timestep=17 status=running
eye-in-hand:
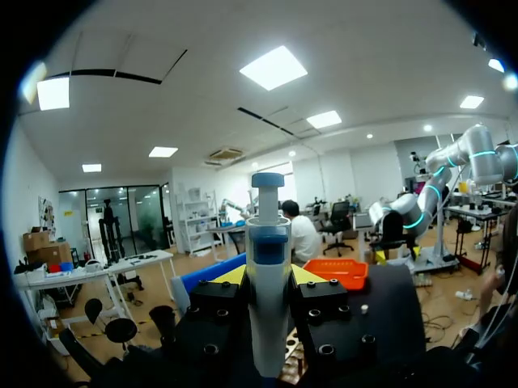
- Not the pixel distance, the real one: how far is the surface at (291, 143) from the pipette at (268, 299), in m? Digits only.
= 4.46
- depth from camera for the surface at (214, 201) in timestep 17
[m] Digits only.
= 5.34
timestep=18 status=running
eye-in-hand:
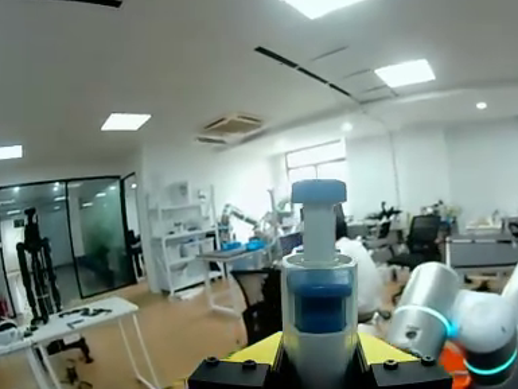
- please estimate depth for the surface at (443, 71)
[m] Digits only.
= 2.61
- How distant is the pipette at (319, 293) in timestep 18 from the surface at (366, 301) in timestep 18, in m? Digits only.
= 2.00
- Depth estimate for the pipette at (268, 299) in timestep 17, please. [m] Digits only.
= 0.08
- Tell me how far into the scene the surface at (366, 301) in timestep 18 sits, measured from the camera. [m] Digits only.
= 1.80
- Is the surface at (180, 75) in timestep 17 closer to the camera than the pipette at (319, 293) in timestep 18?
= No.
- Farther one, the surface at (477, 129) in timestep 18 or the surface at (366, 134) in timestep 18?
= surface at (366, 134) in timestep 18
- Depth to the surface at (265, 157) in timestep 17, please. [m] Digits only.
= 5.10
